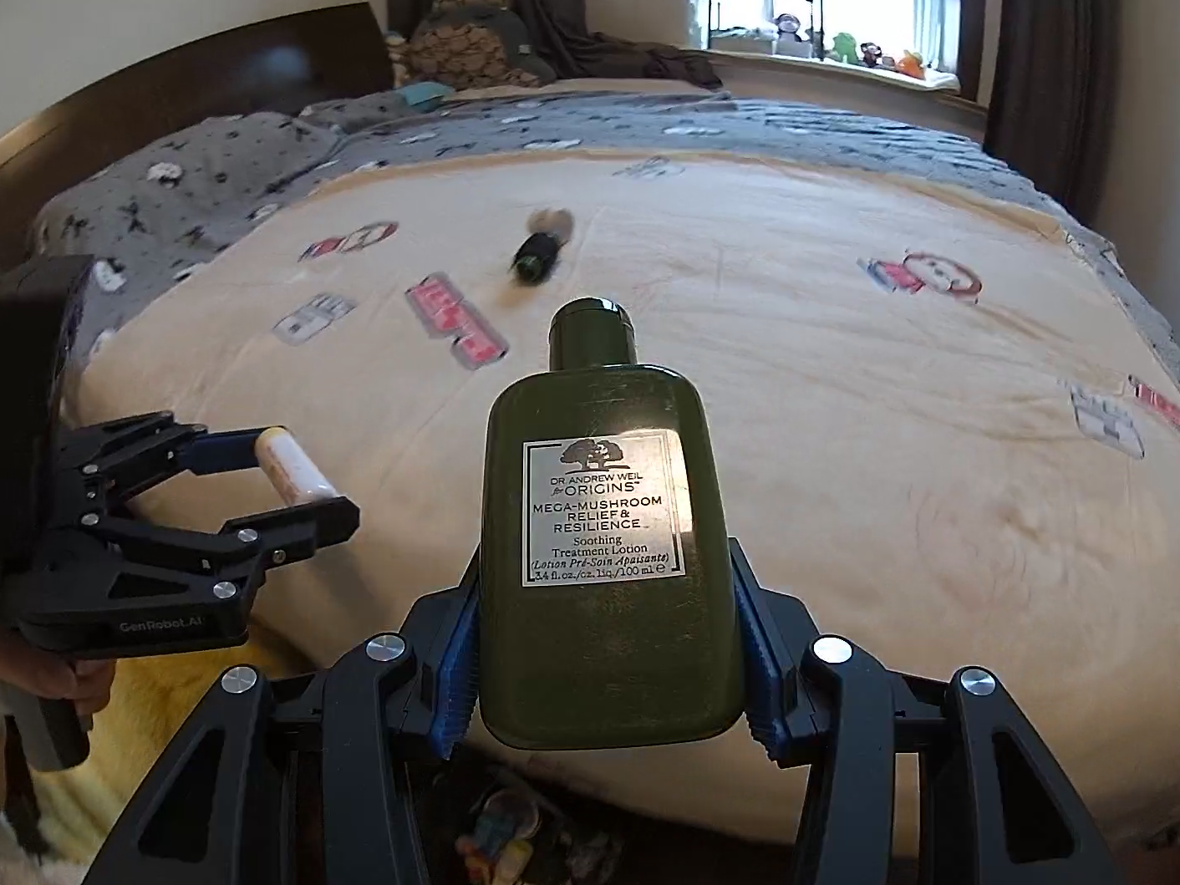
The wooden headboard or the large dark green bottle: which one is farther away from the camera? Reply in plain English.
The wooden headboard is further.
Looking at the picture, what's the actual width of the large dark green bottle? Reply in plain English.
roughly 4.5 centimetres
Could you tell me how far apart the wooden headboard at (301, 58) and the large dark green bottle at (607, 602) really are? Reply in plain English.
Best guess: 185.7 centimetres.
